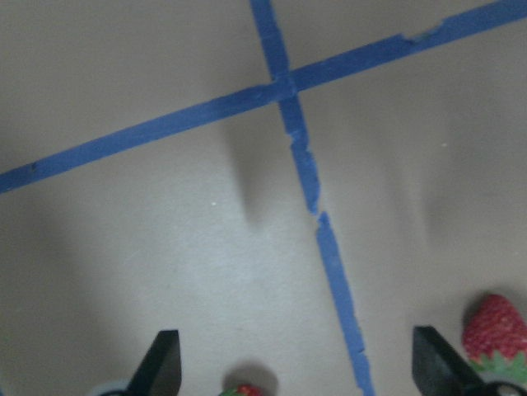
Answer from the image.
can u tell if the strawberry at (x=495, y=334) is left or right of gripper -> Right, I think.
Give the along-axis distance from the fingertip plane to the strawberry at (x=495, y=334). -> 1.4 centimeters or so.
